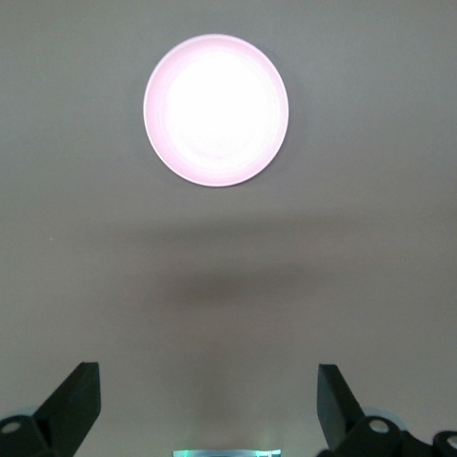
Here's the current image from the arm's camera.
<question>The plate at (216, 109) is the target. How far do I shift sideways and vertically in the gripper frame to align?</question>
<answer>0.6 inches to the left, 8.0 inches up</answer>
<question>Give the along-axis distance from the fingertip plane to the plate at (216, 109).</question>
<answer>14.8 inches</answer>
